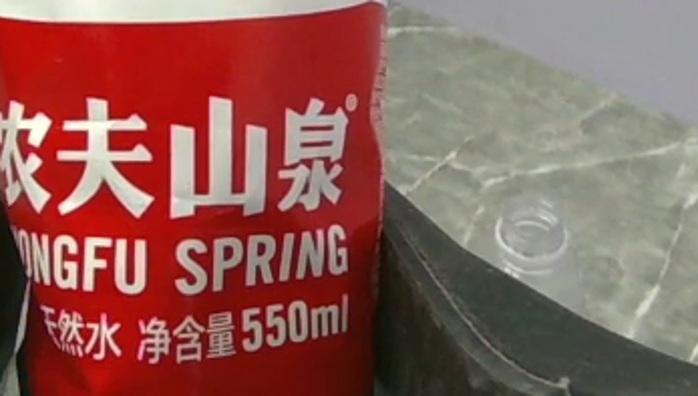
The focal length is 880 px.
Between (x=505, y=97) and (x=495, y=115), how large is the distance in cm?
2.4

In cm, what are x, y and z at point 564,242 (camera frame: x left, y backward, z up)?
(-9.5, -41.5, -1.8)

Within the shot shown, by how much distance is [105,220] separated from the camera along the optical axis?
0.101 metres

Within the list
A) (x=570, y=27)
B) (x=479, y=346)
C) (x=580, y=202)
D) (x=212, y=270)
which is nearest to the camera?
(x=479, y=346)

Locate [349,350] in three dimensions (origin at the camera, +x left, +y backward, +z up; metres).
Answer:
(0.000, -0.117, -0.019)

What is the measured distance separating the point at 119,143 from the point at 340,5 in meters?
0.032

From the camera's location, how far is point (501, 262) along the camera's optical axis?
421mm

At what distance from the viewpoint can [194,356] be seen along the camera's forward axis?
10.5cm

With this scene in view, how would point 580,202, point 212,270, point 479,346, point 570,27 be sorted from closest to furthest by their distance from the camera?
point 479,346, point 212,270, point 580,202, point 570,27

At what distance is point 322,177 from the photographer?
0.358ft

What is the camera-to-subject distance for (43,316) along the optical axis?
0.354 ft

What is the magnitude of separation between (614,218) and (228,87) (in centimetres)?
62.0

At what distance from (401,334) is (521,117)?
26.67 inches

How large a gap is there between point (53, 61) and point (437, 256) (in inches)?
2.02

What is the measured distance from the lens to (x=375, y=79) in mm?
116

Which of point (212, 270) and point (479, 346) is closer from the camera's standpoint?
point (479, 346)

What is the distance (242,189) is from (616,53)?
712 mm

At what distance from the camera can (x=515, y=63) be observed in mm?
813

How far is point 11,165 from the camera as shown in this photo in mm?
106

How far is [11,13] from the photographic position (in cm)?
10.0

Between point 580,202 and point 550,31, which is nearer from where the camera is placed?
point 580,202

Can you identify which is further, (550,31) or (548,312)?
(550,31)

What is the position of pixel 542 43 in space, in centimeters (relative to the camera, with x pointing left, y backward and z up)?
(-17.2, -80.7, 14.1)
